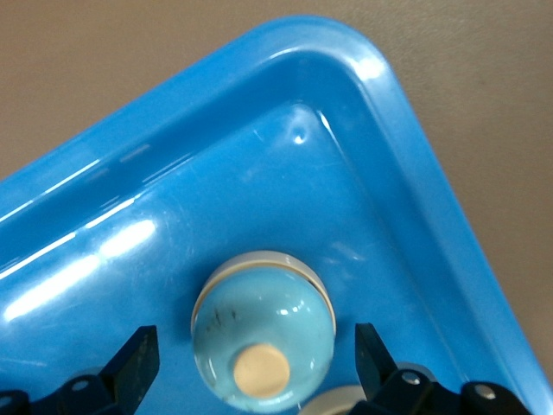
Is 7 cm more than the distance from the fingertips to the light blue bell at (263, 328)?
yep
